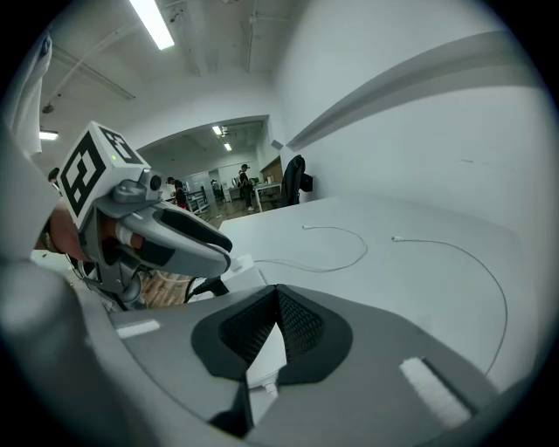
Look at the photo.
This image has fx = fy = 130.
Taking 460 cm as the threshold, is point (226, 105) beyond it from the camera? No.
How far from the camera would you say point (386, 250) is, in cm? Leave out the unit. 26.5
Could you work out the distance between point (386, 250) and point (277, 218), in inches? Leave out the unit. 18.6
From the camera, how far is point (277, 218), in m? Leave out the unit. 0.643
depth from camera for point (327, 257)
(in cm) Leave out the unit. 29.8
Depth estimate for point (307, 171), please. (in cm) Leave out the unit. 211.1
